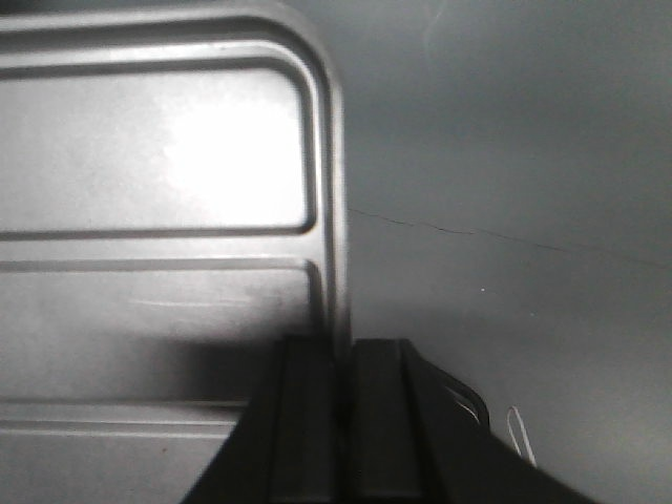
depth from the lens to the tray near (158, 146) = 11.4 cm
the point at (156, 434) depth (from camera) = 12.7 cm
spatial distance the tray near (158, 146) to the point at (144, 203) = 1.3 cm
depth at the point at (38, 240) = 11.7 cm
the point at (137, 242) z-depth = 11.9 cm
